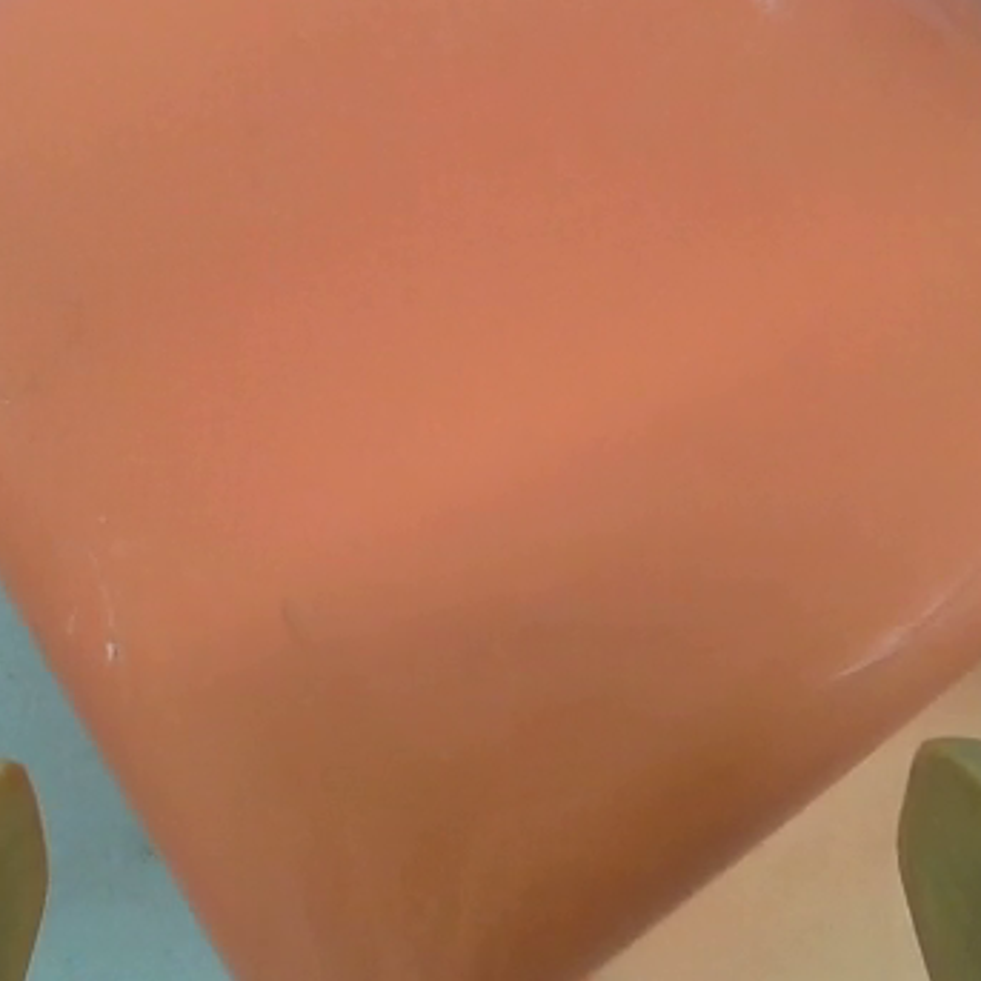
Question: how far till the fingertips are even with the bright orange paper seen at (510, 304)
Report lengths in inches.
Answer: 2.4 in

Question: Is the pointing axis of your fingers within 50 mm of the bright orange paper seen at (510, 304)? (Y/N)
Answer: Y

